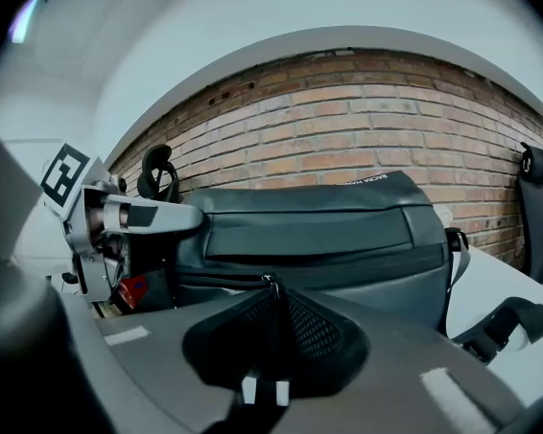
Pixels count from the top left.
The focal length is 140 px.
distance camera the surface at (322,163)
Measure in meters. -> Looks like 0.413 m.
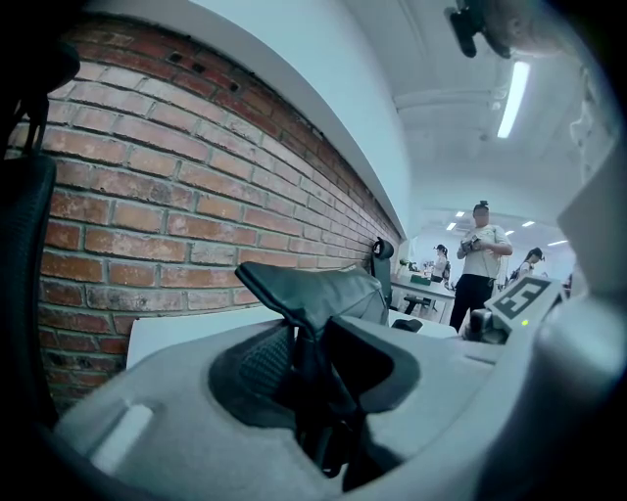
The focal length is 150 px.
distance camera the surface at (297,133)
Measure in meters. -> Looks like 0.454 m.
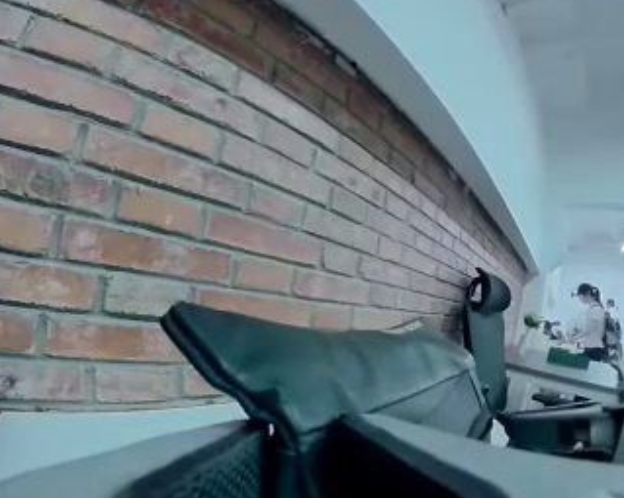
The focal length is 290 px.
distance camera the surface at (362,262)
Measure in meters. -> Looks like 0.656 m.
